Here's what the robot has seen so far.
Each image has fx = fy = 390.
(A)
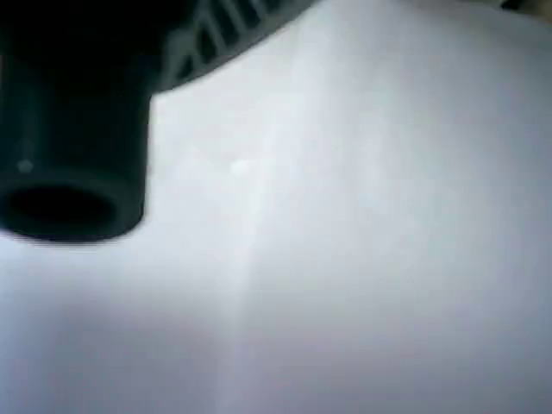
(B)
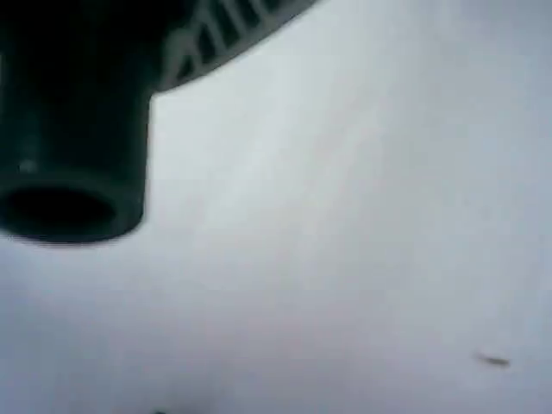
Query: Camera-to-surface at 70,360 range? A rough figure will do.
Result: 207 mm
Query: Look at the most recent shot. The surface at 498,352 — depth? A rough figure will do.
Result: 218 mm
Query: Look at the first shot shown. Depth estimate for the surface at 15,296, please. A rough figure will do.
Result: 203 mm
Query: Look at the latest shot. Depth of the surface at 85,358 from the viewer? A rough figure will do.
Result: 207 mm
